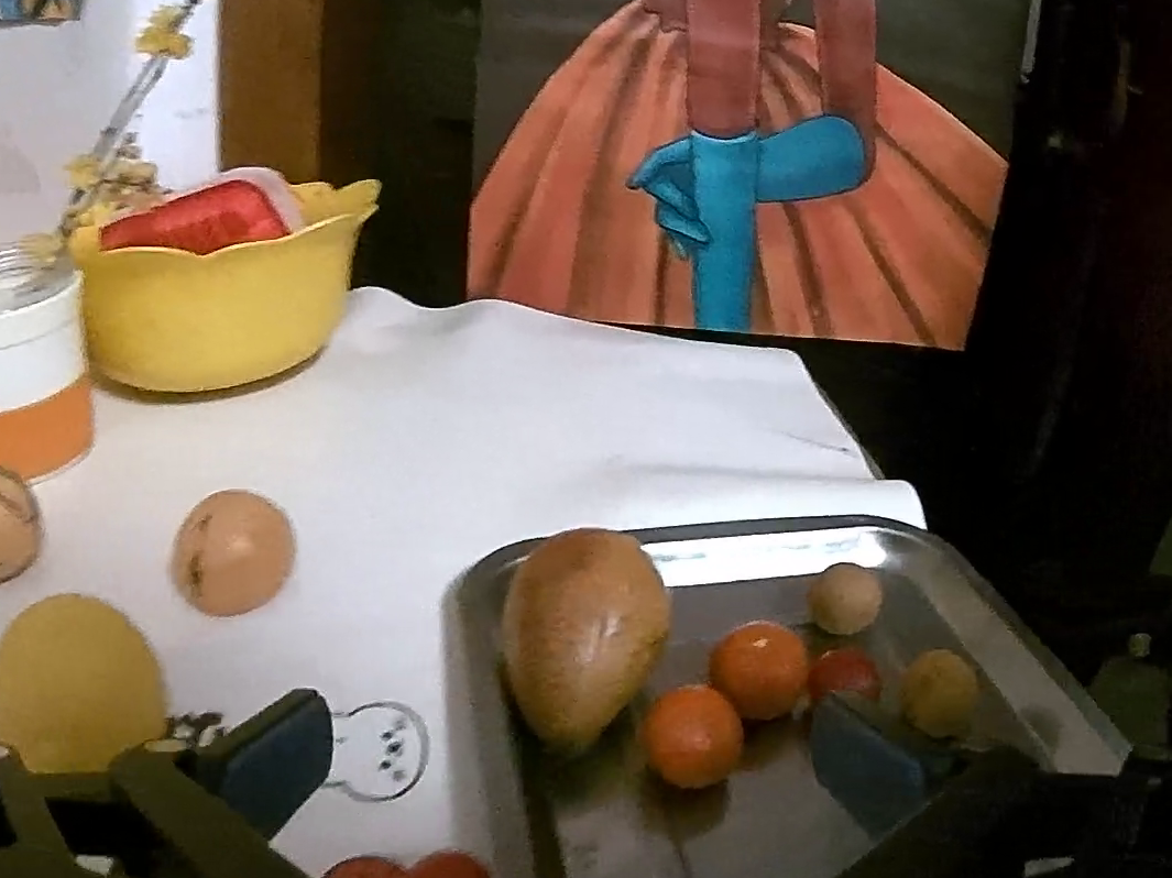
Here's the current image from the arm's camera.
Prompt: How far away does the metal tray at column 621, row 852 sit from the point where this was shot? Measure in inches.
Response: 8.2

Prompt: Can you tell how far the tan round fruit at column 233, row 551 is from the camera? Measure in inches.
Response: 10.7

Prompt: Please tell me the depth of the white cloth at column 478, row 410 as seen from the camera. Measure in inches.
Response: 17.6

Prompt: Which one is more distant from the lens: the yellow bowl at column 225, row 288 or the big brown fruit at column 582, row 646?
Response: yellow bowl

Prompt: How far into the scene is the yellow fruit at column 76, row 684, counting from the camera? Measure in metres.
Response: 0.183

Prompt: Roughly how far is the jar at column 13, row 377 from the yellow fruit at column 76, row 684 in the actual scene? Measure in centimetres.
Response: 21.2

